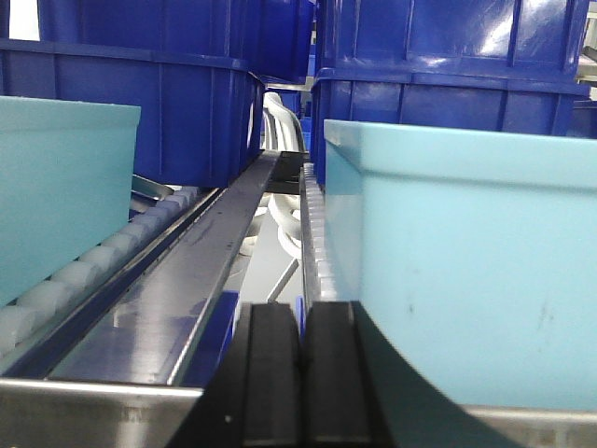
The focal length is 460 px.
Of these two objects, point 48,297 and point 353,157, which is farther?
point 48,297

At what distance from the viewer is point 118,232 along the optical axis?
0.42 metres

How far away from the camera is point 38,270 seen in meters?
0.31

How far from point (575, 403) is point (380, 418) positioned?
0.21 meters

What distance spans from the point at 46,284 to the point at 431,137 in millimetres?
265

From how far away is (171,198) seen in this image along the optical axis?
0.55 meters

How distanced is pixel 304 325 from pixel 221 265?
0.24 meters

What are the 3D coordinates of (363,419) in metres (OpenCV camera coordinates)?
(0.010, 0.034, 0.074)

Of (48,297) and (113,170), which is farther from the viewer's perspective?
(113,170)

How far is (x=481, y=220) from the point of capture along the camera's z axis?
0.647ft

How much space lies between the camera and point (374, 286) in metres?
0.21

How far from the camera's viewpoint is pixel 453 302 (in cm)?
21.0

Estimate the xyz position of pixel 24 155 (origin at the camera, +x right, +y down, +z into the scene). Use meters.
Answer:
(-0.167, -0.033, 0.285)

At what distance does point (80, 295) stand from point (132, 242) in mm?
95

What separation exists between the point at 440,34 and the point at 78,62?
45.5 cm

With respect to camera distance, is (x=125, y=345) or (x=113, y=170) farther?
(x=113, y=170)

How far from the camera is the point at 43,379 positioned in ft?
0.63

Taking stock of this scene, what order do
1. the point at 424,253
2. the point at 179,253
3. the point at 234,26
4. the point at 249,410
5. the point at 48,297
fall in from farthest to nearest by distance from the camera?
the point at 234,26, the point at 179,253, the point at 48,297, the point at 424,253, the point at 249,410

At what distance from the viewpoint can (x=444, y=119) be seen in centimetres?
58.1

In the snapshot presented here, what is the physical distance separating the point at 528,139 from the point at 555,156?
13 mm

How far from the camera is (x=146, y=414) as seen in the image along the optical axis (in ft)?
0.61

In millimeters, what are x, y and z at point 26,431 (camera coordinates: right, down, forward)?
(-108, 89, 184)

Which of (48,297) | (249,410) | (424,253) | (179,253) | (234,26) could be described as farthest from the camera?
(234,26)
